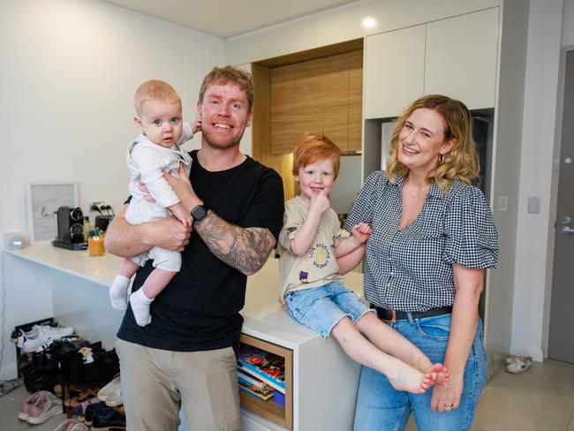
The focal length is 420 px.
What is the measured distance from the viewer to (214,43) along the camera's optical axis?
412 centimetres

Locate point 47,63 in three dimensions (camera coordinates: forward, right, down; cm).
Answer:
(296, -167, -106)

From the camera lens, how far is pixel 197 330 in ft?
4.11

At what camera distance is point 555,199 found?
3.10 metres

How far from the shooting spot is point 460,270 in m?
1.19

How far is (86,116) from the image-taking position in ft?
10.5

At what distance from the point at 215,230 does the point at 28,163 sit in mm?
2348

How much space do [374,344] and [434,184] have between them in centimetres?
52

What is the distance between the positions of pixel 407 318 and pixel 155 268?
2.51 feet

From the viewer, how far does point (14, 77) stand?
2809 millimetres

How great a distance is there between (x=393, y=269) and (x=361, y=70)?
8.59ft

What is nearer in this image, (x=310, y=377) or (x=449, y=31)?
(x=310, y=377)

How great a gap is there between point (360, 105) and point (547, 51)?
1.35 meters

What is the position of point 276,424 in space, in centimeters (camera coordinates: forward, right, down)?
(138, -3, 68)

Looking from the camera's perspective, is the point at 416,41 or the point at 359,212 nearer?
the point at 359,212

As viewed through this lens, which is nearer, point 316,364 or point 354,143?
point 316,364

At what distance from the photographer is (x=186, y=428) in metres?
1.35

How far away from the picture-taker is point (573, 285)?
3094 mm

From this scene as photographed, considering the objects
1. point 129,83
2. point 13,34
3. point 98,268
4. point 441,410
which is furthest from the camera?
point 129,83

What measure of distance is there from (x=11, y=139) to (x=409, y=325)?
9.21 ft

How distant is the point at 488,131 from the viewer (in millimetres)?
2762

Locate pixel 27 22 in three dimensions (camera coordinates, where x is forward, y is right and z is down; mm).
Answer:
(2838, -1731, -1289)

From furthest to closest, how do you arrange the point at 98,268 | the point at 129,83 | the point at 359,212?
the point at 129,83 > the point at 98,268 > the point at 359,212
